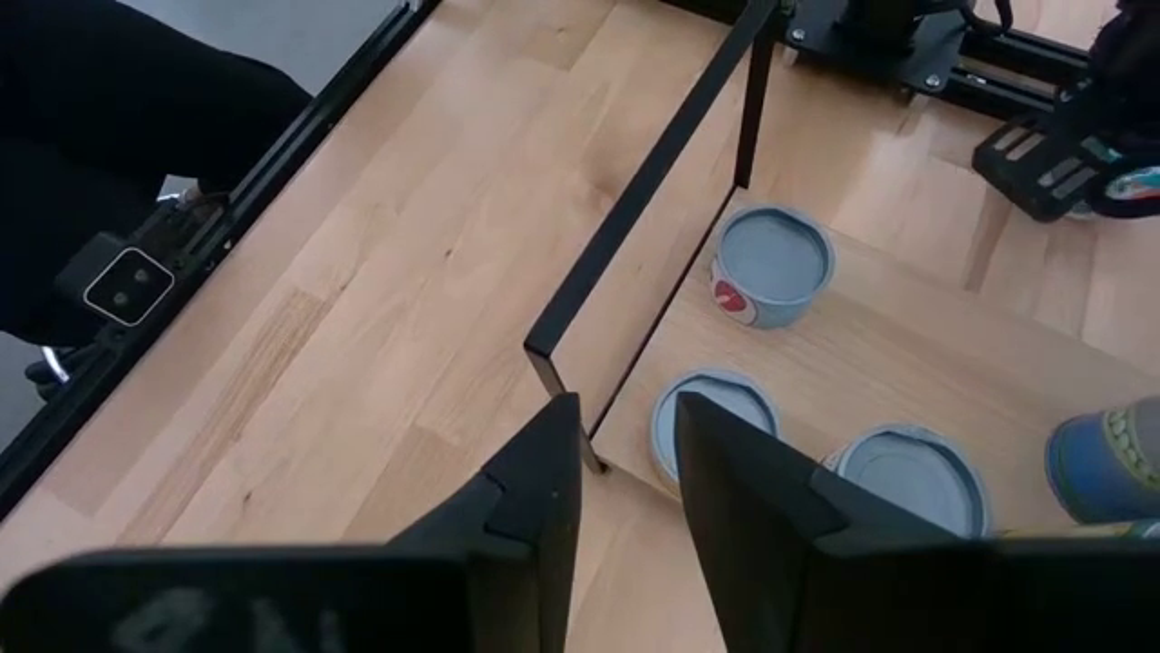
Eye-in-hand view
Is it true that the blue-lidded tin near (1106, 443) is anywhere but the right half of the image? No
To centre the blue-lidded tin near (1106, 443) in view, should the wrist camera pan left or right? Right
